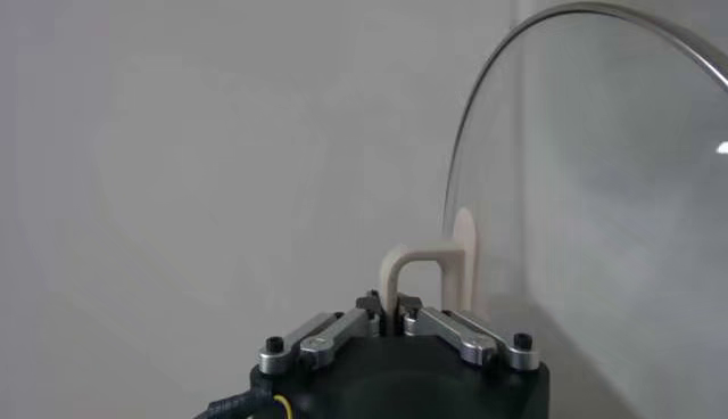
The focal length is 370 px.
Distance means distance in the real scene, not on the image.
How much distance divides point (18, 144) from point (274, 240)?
1.297 feet

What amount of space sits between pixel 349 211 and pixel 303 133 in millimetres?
128

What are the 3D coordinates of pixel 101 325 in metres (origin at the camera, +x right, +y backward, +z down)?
(-0.434, -0.604, 0.183)

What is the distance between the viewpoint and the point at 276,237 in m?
0.559

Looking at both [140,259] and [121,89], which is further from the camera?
[140,259]

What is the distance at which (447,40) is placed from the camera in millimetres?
490

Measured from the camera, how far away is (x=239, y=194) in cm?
54.4

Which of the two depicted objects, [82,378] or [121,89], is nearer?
[121,89]

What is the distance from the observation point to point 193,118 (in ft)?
1.704

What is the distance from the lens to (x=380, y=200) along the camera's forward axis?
0.541 m

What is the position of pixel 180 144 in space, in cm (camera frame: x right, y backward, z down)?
(-26.6, -52.9, -9.8)

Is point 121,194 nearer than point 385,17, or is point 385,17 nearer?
point 385,17

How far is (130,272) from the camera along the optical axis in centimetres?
58.0

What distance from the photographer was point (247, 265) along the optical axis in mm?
571

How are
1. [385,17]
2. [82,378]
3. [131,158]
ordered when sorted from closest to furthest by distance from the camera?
[385,17], [131,158], [82,378]

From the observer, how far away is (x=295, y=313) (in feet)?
1.929

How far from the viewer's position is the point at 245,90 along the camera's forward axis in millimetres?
508

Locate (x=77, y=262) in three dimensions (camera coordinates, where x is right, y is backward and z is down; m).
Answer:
(-0.453, -0.578, 0.077)

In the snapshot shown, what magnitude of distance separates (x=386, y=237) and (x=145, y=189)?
363 mm

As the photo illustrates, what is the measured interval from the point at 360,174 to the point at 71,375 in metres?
0.600

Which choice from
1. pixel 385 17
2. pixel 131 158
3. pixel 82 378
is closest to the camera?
pixel 385 17

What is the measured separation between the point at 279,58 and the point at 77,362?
60.1cm

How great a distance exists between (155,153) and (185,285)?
205 mm
